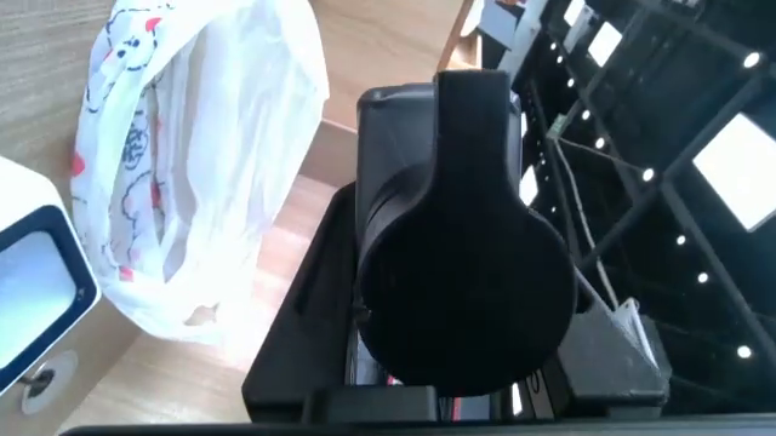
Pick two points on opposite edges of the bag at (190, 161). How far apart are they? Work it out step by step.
Actual size ≈ 20.2 cm
Endpoints: (76, 141), (293, 180)
Size in pixels = √((293 - 76)² + (180 - 141)²) = 220 px
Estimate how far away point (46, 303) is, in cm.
24.1
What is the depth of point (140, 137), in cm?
36.1
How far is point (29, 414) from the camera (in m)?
0.369
